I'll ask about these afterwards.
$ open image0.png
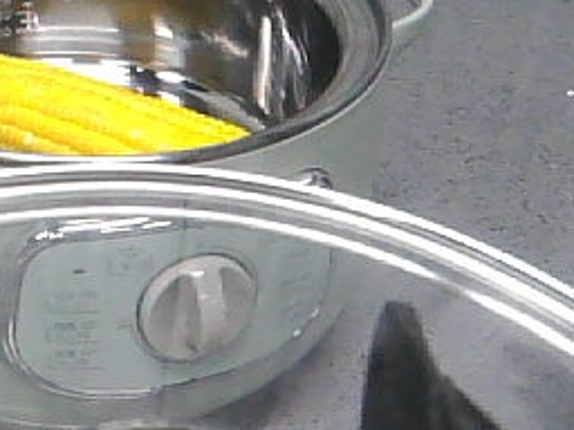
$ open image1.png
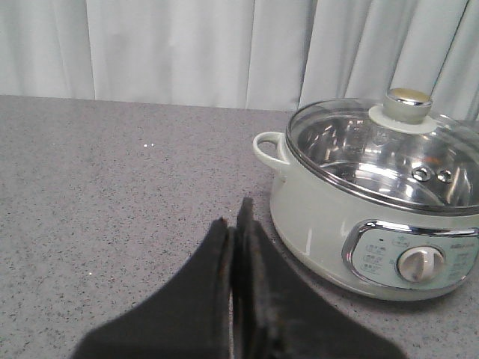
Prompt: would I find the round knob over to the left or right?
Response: right

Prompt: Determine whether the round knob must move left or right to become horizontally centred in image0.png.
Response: right

